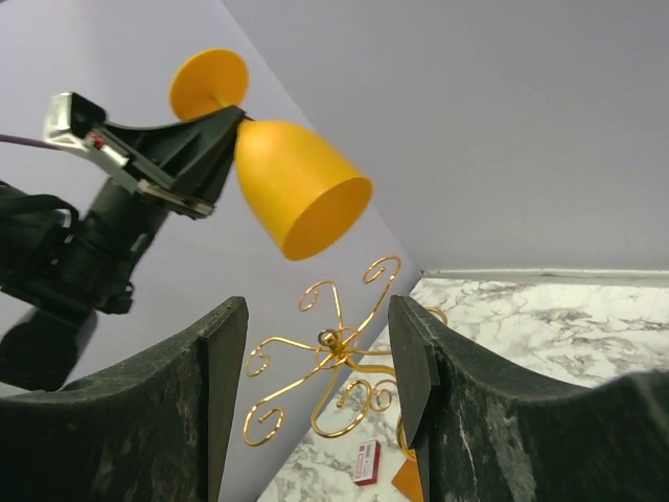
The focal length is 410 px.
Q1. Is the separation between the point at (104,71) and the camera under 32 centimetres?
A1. No.

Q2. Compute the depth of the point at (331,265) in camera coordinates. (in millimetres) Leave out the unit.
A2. 959

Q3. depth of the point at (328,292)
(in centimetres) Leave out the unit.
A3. 95.0

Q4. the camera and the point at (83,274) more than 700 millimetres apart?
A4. No.

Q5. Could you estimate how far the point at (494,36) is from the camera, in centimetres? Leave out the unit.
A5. 56.0

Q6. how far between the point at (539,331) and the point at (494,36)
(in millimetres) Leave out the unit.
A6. 474

